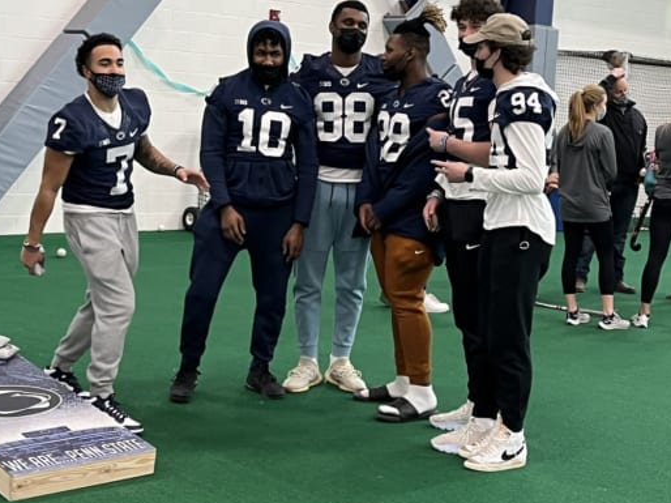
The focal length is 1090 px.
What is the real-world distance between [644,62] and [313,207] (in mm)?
9861

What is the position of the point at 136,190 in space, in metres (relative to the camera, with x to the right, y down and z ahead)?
(-1.87, -0.58, 10.23)

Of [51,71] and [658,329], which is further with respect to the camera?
[51,71]

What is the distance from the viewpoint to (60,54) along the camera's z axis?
8.98 metres

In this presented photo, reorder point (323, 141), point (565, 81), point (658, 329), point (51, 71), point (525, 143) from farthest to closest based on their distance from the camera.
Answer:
point (565, 81) → point (51, 71) → point (658, 329) → point (323, 141) → point (525, 143)

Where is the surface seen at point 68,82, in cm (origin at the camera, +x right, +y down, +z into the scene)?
(-221, -139, 899)

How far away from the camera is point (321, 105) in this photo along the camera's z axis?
15.7ft

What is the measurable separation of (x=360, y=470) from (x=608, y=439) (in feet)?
3.81

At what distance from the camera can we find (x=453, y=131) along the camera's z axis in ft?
13.6

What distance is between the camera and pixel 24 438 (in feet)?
12.0

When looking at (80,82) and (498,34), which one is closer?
(498,34)

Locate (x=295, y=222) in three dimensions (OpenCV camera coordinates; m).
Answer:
(-0.17, -0.13, 4.74)

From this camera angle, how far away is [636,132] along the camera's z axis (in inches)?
314

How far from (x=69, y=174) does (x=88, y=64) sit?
428mm

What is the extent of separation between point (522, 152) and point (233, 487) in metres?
1.50

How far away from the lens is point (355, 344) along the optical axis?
5916mm

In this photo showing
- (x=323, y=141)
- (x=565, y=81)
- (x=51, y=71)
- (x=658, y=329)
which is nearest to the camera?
(x=323, y=141)

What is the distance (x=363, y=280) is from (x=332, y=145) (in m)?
0.66

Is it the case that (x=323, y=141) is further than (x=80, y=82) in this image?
No

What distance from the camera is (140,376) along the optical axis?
501 centimetres

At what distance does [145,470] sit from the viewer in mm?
3703

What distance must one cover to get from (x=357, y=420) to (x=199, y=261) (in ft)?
3.14

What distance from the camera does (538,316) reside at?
7.07 meters
